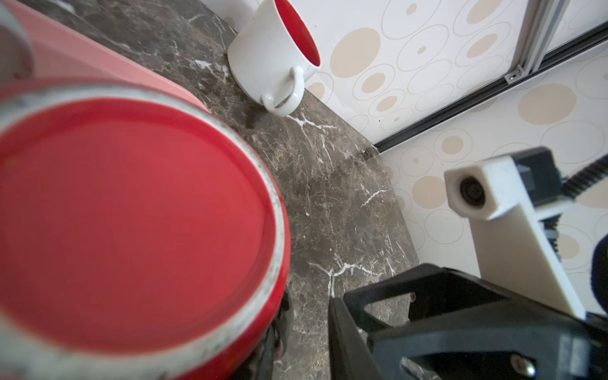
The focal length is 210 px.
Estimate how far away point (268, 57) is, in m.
0.218
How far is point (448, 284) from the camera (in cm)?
15.1
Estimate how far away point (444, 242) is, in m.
0.682
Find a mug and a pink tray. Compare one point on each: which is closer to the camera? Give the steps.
Mug: at (273, 52), depth ≈ 21.4 cm
Pink tray: at (70, 56), depth ≈ 12.5 cm
Comparison: 12.5 < 21.4
Answer: pink tray
